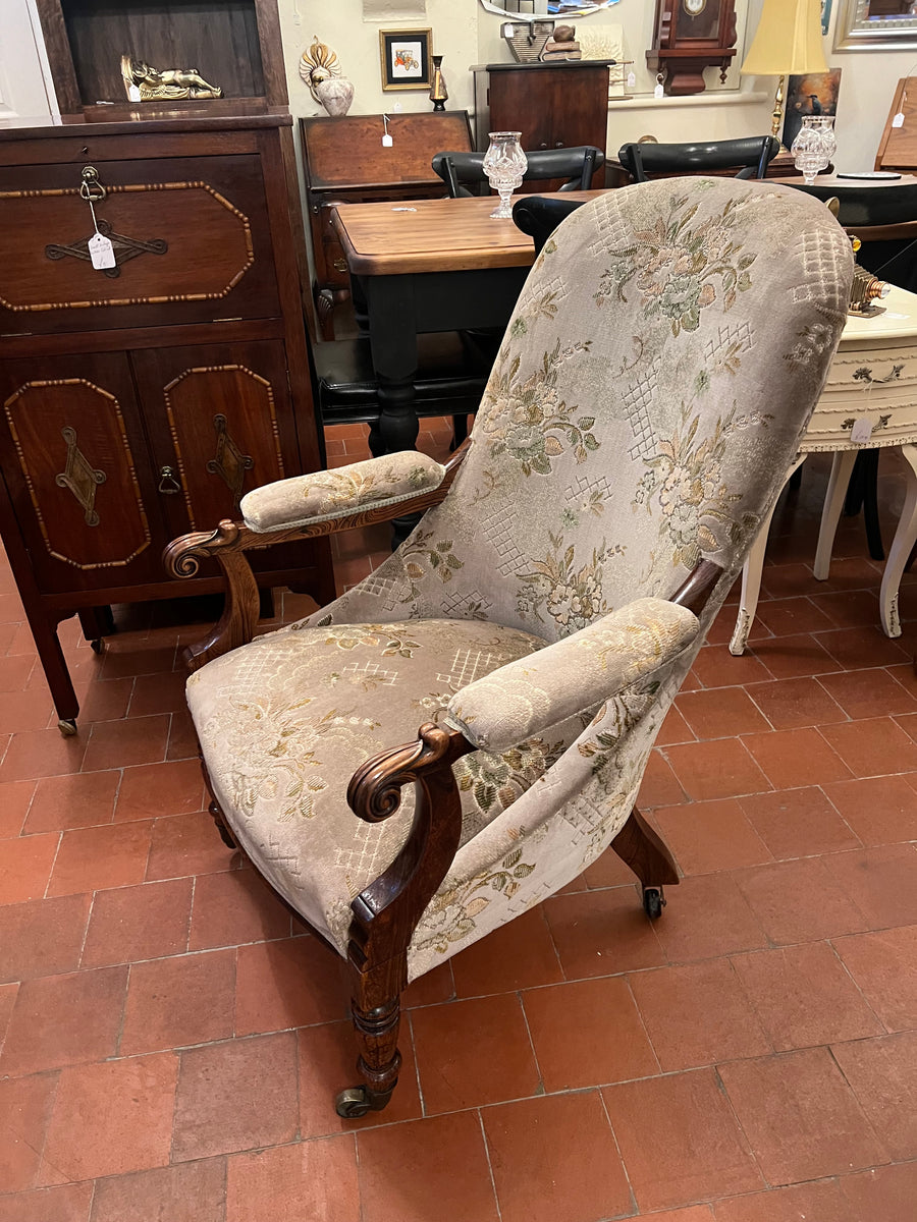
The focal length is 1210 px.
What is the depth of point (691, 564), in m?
1.493
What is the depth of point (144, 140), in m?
1.854
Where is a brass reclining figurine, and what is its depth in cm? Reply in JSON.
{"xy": [164, 81], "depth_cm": 321.8}
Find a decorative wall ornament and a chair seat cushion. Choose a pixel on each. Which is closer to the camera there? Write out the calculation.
Decorative wall ornament: pixel (325, 78), depth ≈ 371.4 cm
Chair seat cushion: pixel (331, 729), depth ≈ 156.8 cm
Comparison: 156.8 < 371.4
Closer to the camera: chair seat cushion
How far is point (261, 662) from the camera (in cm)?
168.3
